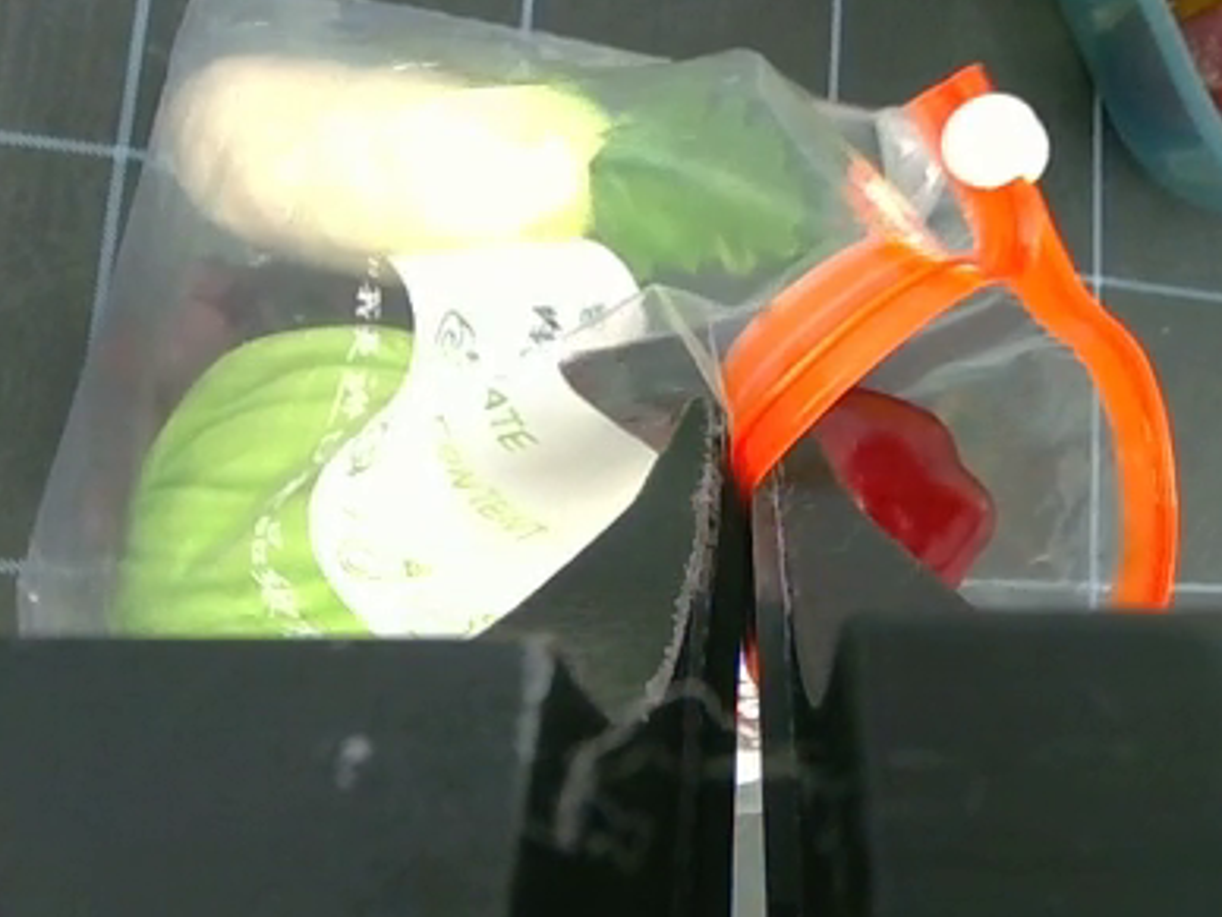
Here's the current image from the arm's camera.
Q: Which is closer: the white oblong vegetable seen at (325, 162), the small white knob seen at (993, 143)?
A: Looks like the small white knob.
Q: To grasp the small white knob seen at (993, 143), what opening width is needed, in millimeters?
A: The small white knob seen at (993, 143): about 17 mm.
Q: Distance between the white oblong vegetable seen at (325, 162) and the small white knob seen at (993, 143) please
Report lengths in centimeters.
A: I get 14.8 cm.
